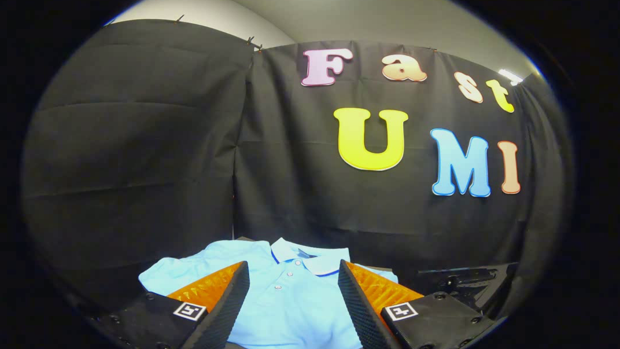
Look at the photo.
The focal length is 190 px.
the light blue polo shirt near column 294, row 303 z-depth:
17.7 cm
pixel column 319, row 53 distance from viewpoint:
81.7 cm
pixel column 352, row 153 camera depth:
74.4 cm
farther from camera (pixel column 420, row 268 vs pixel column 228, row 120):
pixel column 228, row 120
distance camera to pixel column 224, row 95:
74.0 cm
